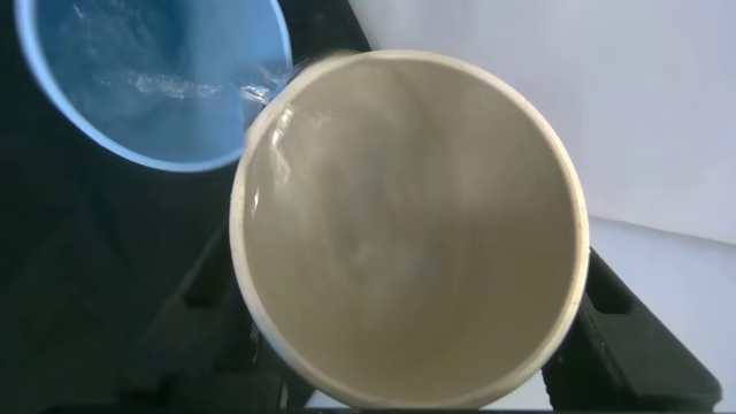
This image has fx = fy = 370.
Any idea how far point [623, 199] is from point [692, 169], in cm? Round it. Digits only.
Answer:
6
Any idea how far point [659, 40] is from point [27, 314], in cm? Round it. Digits only.
Answer:
41
Any idea how far point [91, 224] is from point [161, 73], in cm? Round it. Digits only.
Answer:
9
the depth at point [692, 169], in cm? Round it. Digits only.
Answer:
31
How far does the camera sit from point [27, 314], in cm? Round it. Digits only.
Answer:
18
How do point [78, 197] and point [623, 199] compare, which is closer to the camera?
Answer:
point [78, 197]
depth of point [161, 73]
I need it in cm. Round it. Digits only.
Answer:
20
What's the camera's distance to point [659, 40], in cm? Round it. Digits only.
Answer:
25
